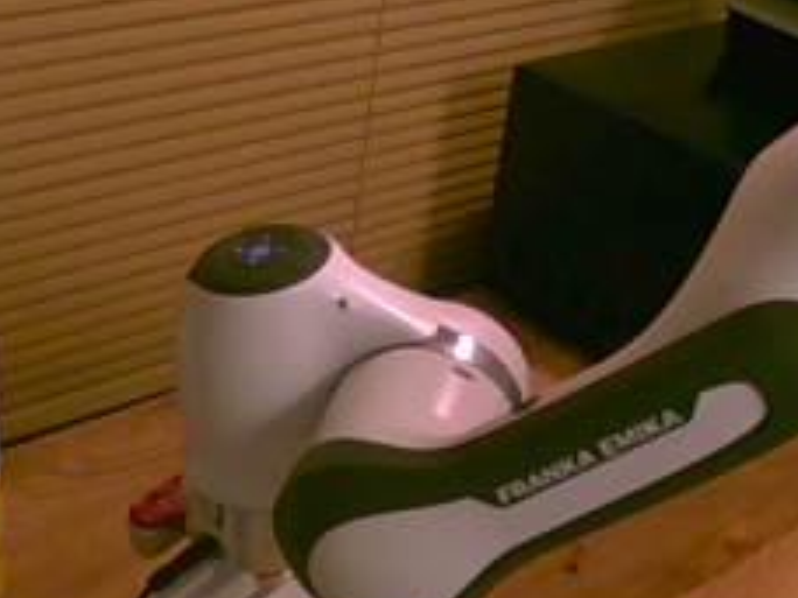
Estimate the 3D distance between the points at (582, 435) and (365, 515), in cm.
9.8
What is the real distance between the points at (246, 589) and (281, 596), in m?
0.039
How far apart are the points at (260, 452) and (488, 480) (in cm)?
15.2
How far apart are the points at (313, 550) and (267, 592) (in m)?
0.183
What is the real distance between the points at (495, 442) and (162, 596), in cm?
23.0
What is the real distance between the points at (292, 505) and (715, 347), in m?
0.194
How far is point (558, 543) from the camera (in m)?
0.594
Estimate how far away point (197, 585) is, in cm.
74.4
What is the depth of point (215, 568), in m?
0.754
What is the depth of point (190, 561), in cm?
73.5
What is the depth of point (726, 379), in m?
0.543
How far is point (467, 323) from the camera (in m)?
0.683
